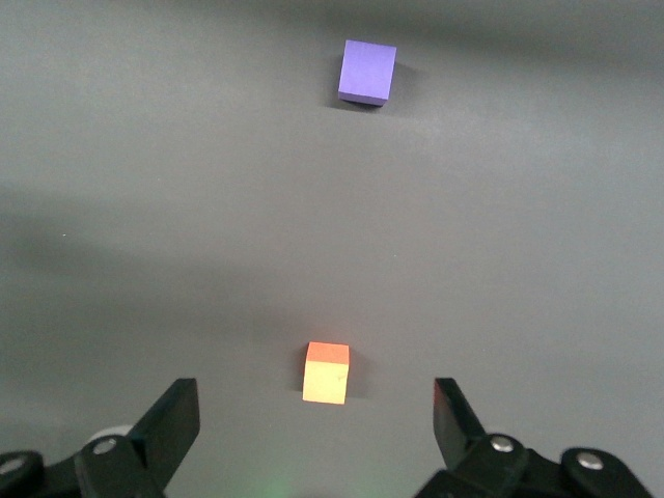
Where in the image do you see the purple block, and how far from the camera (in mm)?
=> <367, 72>, 477 millimetres
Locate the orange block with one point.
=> <327, 374>
